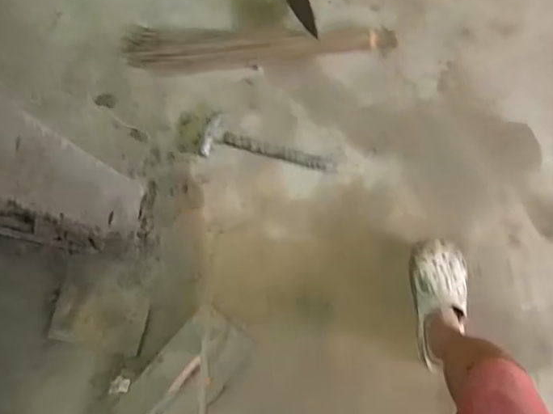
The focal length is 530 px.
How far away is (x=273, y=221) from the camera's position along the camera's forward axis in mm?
1311

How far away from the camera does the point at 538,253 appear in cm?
121.0

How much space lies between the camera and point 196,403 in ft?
4.052

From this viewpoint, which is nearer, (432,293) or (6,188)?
(6,188)

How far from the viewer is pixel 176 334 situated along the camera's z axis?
1.268 meters

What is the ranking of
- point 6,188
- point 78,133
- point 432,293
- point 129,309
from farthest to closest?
point 78,133
point 129,309
point 432,293
point 6,188

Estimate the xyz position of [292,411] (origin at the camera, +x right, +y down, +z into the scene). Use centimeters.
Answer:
(3.8, 49.5, 126.8)

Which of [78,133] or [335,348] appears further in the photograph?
[78,133]

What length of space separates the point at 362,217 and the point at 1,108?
828mm

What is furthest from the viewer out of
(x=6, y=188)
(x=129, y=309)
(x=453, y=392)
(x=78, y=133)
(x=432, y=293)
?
(x=78, y=133)

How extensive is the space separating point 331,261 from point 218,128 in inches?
17.06

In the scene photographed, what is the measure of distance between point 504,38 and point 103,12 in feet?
3.503

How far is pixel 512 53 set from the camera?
1321 millimetres

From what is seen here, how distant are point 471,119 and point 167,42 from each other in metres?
0.786

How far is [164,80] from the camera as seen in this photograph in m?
1.365

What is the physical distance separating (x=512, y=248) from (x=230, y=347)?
0.707m

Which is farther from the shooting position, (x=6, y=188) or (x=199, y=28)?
(x=199, y=28)

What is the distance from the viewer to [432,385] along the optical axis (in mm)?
1210

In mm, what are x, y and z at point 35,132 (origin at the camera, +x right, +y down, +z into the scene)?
(-379, -118, 834)

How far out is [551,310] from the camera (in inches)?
46.32

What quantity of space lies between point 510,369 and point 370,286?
56.4cm

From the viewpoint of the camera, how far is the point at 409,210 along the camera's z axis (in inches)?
50.27

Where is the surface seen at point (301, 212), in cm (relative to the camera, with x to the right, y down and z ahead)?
(6.3, 1.3, 130.9)
